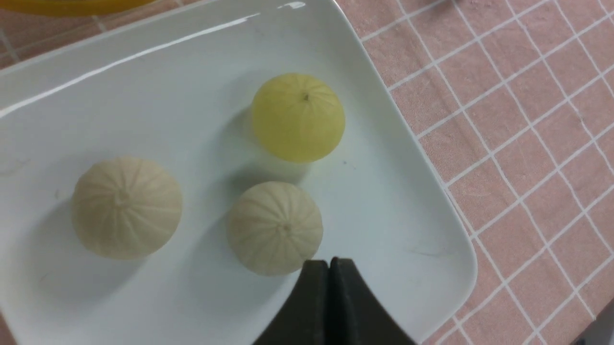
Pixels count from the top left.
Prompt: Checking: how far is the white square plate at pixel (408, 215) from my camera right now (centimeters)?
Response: roughly 28.0 centimeters

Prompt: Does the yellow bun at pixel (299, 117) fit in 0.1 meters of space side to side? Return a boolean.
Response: true

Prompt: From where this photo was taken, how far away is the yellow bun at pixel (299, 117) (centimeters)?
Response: roughly 23.4 centimeters

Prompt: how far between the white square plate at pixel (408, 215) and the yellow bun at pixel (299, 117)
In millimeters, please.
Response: roughly 101 millimeters

